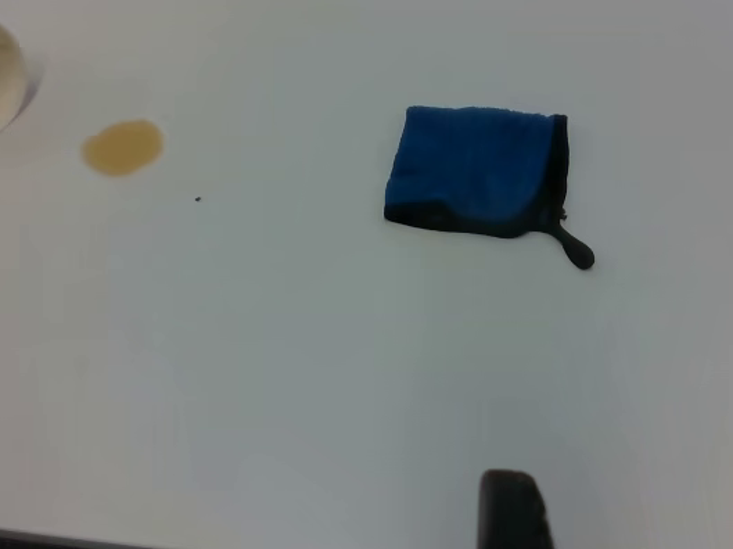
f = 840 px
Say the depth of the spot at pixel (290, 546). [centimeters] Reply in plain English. 46.5 centimetres from the camera.
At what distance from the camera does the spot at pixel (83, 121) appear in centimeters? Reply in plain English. The camera is 64.1 centimetres from the spot at pixel (83, 121).
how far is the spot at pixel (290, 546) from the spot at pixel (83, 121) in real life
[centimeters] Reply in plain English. 36.1 centimetres
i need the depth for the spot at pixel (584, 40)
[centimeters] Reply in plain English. About 68.6 centimetres from the camera.
